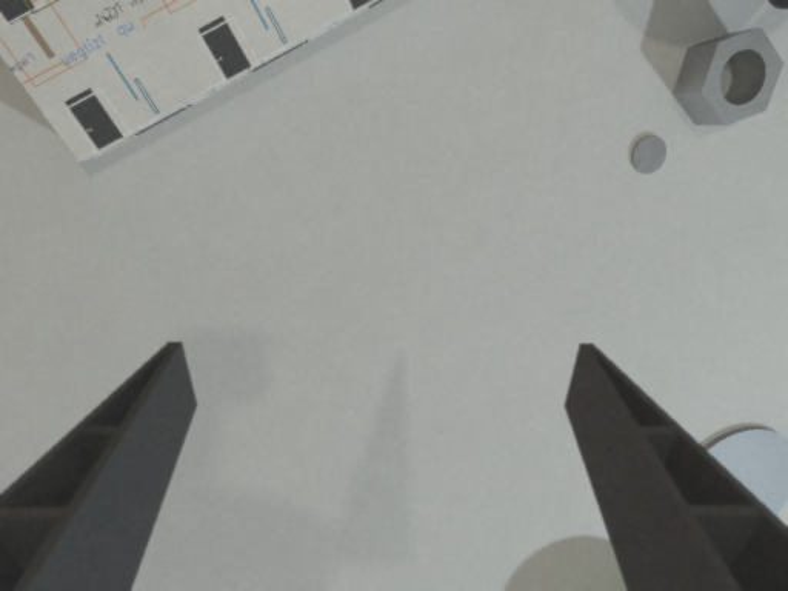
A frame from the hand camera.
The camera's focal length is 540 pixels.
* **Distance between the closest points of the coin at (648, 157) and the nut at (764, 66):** 0.018 metres
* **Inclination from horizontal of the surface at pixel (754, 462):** 0°
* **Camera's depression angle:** 69°
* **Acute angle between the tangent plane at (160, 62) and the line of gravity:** 90°
